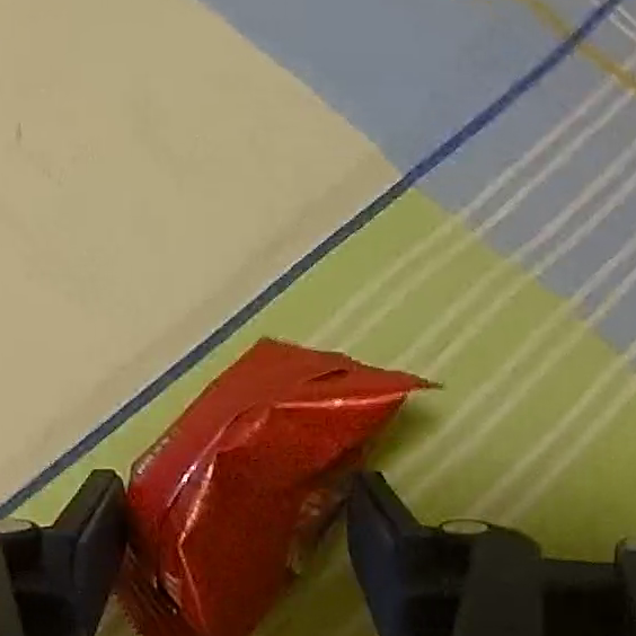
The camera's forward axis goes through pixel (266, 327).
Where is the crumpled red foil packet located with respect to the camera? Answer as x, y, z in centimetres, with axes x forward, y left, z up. [13.3, -0.1, -3.5]
